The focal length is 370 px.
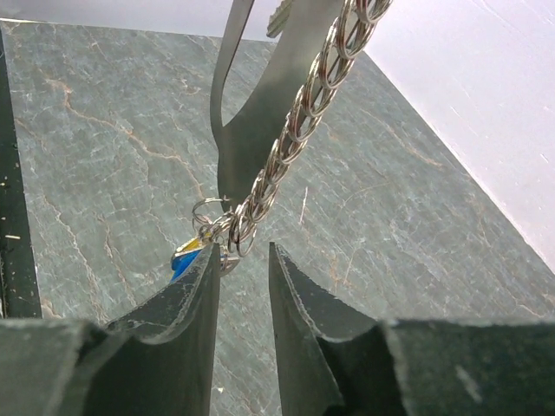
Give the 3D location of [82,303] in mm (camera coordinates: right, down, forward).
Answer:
(-170, 84, 313)

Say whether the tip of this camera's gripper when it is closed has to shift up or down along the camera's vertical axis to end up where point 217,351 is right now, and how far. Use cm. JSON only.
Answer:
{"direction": "down", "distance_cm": 11.3}

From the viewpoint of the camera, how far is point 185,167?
17.68 inches

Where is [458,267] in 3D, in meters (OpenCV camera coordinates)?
(0.252, 0.083, 0.541)

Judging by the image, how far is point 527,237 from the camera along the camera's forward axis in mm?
658

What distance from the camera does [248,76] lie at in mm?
621

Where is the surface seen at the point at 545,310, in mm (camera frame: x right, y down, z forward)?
(381, 147, 560)

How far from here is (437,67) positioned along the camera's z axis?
748 mm

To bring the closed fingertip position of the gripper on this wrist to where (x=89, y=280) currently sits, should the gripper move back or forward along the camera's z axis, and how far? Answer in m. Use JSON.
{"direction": "forward", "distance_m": 0.177}

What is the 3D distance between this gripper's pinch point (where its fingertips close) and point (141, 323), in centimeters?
7.6

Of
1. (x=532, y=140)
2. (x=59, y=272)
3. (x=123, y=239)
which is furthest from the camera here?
(x=532, y=140)

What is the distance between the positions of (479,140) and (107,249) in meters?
0.656

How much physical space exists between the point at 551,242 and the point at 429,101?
0.330 metres

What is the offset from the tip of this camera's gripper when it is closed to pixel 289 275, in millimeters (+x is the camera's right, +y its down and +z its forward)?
(17, 2, -39)

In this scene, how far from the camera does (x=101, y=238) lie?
354 millimetres

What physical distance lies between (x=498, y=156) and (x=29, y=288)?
72.4cm

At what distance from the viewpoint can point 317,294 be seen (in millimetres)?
96

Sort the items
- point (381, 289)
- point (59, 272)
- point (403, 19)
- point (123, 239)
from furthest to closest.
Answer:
point (403, 19) > point (381, 289) > point (123, 239) > point (59, 272)

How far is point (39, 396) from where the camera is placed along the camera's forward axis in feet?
0.095

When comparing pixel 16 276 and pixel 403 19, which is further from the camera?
pixel 403 19

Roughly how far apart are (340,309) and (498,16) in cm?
75.1

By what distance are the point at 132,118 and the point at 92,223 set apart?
0.166 metres

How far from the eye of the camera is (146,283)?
1.134 ft

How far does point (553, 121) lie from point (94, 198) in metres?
0.674

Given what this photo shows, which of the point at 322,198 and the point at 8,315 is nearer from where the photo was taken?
the point at 8,315

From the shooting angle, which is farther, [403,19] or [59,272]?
[403,19]

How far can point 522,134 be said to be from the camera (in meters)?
0.647
